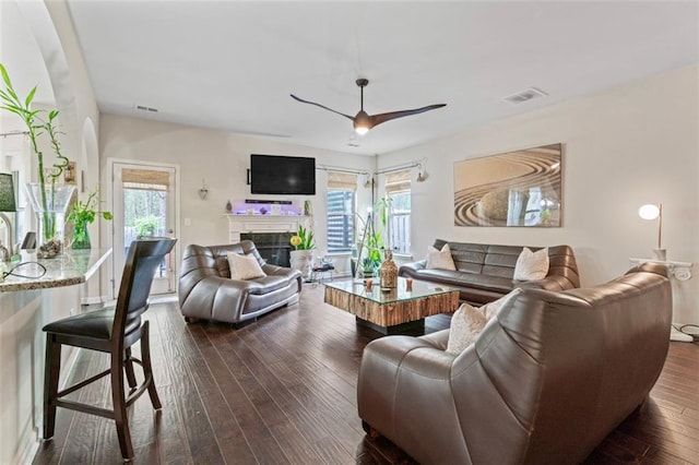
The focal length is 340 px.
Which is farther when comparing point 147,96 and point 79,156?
point 147,96

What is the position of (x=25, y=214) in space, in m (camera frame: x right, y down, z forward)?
(-2.65, -0.15, 2.81)

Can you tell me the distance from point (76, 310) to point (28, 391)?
5.74ft

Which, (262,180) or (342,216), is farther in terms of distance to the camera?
(342,216)

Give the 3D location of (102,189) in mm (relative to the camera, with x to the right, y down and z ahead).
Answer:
(-3618, -631, 5020)

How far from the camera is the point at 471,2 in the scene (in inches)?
98.7

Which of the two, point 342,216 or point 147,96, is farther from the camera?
point 342,216

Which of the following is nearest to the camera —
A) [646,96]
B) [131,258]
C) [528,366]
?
[528,366]

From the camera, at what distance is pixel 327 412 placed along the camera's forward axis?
7.09 ft

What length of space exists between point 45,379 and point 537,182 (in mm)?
5350

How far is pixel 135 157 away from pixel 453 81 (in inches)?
186

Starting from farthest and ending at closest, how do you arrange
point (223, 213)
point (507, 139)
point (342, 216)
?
point (342, 216), point (223, 213), point (507, 139)

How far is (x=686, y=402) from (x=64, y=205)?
4273mm

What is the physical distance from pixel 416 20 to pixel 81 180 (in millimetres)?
3719

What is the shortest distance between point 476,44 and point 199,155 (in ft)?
15.2

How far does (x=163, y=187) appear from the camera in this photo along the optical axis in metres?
5.57

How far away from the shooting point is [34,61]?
2.97 m

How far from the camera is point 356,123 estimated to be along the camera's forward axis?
3465 mm

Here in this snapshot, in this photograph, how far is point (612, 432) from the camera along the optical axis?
194cm

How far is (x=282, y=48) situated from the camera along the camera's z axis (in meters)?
3.15

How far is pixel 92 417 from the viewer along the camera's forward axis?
211 centimetres

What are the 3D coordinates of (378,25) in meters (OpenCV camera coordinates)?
(0.23, -1.68, 2.78)

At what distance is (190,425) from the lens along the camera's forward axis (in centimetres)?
202
